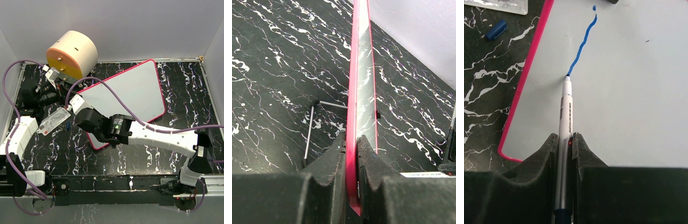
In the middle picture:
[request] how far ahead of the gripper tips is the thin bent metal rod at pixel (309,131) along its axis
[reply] 0.151 metres.
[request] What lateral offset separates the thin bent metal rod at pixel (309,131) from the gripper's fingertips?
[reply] 0.089 metres to the left.
